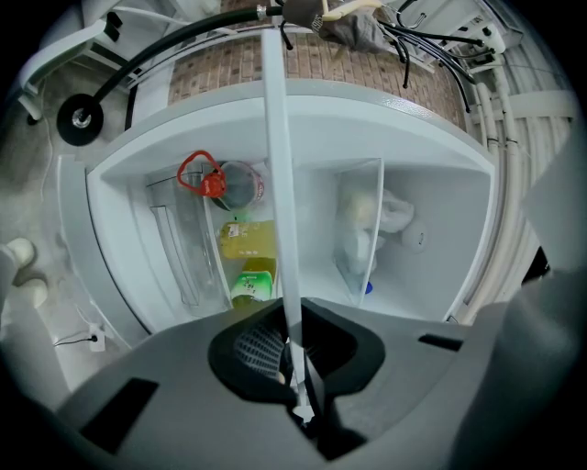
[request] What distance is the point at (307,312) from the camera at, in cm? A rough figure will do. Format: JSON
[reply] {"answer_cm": 7}
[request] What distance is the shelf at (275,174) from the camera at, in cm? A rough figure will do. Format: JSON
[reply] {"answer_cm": 5}
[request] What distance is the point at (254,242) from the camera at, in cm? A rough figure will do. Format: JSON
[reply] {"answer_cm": 32}
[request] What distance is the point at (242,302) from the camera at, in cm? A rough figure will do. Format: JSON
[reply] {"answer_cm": 31}
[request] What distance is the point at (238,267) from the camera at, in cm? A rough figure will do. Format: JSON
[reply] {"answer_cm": 40}
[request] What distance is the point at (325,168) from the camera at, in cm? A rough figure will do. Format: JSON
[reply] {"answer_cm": 49}
